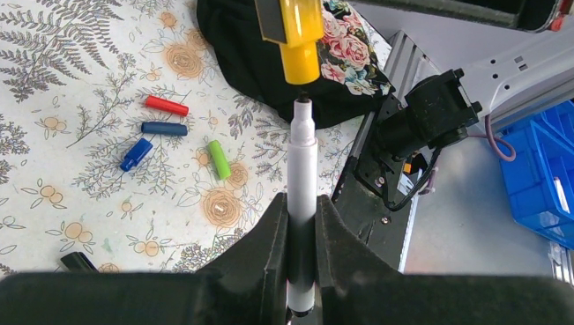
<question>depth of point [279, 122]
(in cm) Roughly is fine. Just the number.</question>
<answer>47</answer>
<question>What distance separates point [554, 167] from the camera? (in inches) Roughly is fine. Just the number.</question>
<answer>32</answer>
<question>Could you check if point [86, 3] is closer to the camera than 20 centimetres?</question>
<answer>no</answer>
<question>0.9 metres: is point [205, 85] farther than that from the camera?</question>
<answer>no</answer>
